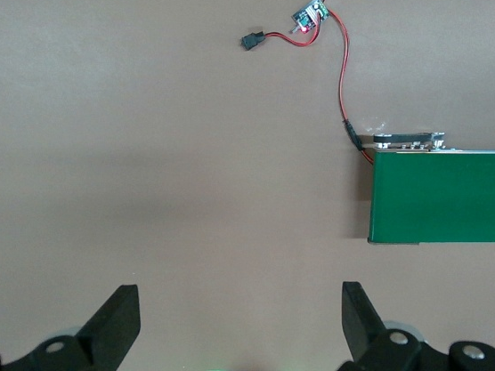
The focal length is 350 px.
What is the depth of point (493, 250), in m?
0.638
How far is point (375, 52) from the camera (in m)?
0.569
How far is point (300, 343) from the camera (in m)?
0.676
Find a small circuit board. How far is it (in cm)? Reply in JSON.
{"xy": [306, 19], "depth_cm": 55.1}
